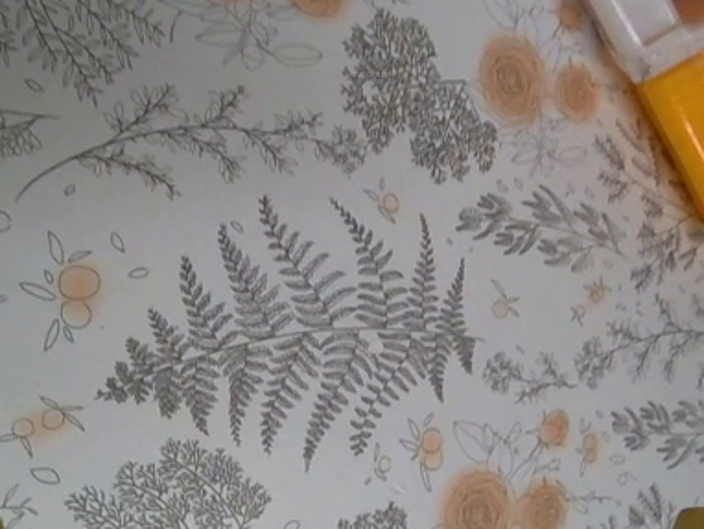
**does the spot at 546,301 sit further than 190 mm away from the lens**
yes

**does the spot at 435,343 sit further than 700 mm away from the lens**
no

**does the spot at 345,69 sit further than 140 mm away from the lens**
yes

